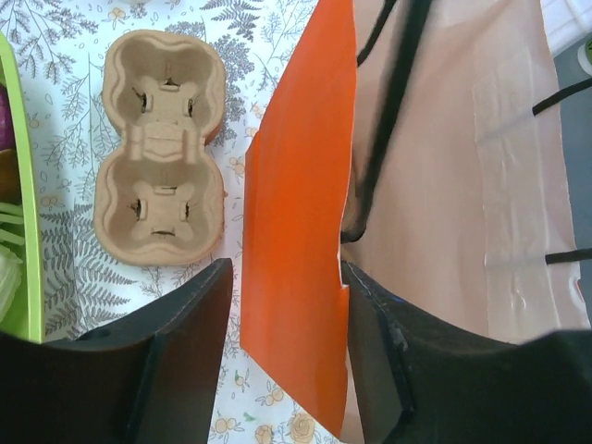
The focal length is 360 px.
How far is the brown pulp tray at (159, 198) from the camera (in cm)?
33.1
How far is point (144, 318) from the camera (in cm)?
8.6
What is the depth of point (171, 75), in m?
0.359
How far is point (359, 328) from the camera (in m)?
0.111
